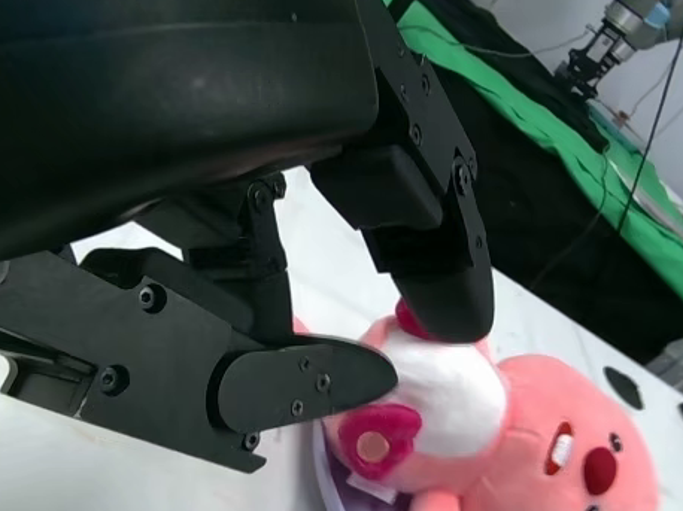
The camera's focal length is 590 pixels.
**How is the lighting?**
Bright, with the gripper in shadow

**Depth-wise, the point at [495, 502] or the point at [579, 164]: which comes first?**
point at [495, 502]

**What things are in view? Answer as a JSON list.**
["black gripper", "pink plush toy", "purple container", "white table", "green cloth", "robot arm", "cables"]

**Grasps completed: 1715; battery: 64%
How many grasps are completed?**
1715 grasps

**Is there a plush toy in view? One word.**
Yes

